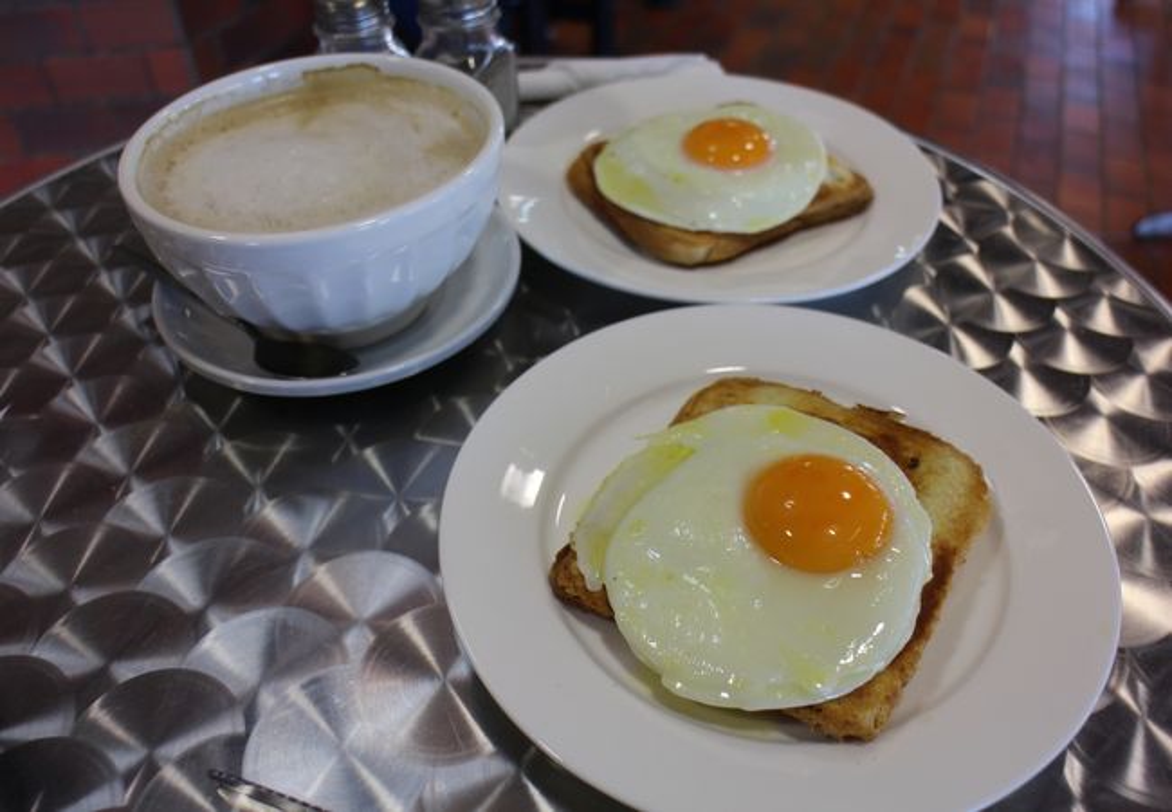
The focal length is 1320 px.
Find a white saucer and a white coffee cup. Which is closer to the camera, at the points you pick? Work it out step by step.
White saucer: pixel (375, 359), depth ≈ 52.2 cm
White coffee cup: pixel (338, 253), depth ≈ 46.7 cm
Depths: 46.7 < 52.2
Answer: white coffee cup
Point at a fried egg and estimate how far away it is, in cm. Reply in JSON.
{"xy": [758, 556], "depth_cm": 43.2}
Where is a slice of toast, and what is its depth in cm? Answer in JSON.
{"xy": [936, 497], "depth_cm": 46.0}
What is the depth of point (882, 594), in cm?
42.3
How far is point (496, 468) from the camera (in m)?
0.467
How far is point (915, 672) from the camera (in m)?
0.422
